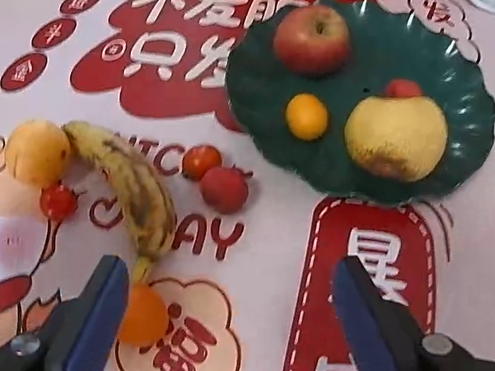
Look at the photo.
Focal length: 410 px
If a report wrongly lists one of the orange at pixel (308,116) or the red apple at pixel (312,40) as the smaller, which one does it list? The red apple.
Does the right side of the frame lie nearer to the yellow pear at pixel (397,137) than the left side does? Yes.
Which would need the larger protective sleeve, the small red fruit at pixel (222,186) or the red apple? The red apple.
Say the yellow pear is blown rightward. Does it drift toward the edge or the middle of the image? The edge.
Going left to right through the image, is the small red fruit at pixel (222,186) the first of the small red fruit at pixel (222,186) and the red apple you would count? Yes.
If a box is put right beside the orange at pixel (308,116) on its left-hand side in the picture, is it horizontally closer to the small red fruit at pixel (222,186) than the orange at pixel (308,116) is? Yes.
